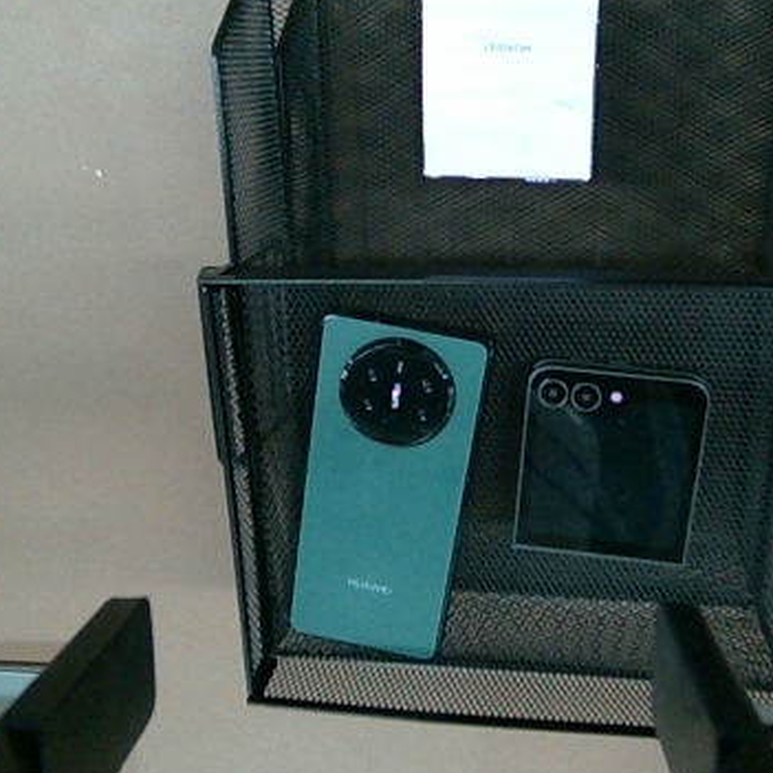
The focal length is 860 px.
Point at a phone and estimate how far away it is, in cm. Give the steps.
Position in the image: (611, 443)
Edges: (523, 454), (698, 470)
Size in pixels = √((698 − 523)² + (470 − 454)²) = 176 px
True size ≈ 7.1 cm
Depth = focal length × true size ÷ size in pixels = 860 × 7.1 ÷ 176 = 34.7 cm
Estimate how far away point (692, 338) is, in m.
0.342
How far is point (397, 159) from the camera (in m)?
0.458
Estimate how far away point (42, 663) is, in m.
0.582
